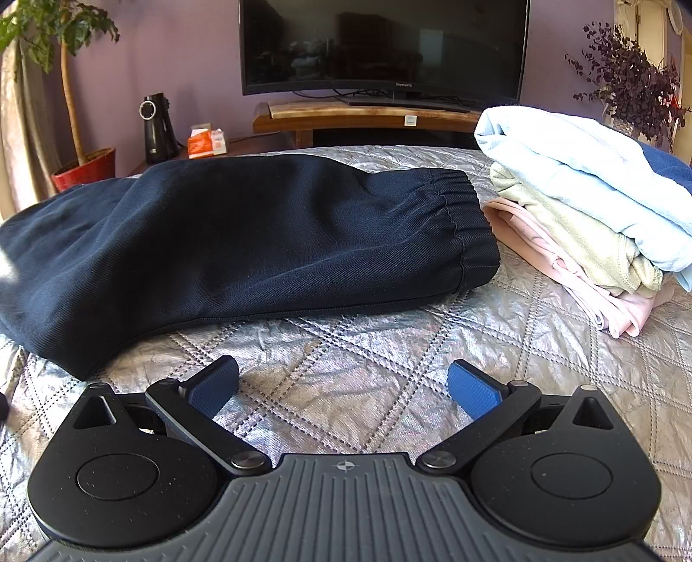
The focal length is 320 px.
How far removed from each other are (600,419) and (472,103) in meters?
1.299

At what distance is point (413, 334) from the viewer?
17.5 cm

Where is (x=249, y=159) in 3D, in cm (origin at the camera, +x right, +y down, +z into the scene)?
(-7.8, -10.6, 23.8)

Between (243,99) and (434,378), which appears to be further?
(243,99)

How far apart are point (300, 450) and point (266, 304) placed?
0.265ft

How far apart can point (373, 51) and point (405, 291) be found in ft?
3.324

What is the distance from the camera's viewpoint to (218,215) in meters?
0.200

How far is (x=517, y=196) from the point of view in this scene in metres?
0.228

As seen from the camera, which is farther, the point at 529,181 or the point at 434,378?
the point at 529,181

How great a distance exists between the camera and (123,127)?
3.172 feet

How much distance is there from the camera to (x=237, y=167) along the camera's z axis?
22.6 centimetres

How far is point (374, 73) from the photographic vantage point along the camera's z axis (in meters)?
0.889

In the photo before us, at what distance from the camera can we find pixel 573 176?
16.4 centimetres

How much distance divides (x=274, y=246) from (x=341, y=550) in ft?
0.594

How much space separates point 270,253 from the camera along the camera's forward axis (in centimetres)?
19.5

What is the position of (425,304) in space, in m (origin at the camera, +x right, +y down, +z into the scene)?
(0.047, 0.009, 0.189)

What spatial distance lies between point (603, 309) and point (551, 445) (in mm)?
181

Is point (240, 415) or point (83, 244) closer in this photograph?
point (240, 415)

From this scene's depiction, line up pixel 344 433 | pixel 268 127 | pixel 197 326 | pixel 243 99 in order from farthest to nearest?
1. pixel 243 99
2. pixel 268 127
3. pixel 197 326
4. pixel 344 433

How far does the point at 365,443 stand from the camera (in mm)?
126

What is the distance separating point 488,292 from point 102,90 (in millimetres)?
1483

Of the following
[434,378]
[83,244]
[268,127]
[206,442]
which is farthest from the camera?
[268,127]

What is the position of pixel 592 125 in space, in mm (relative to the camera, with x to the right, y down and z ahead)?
(211, -141, 190)
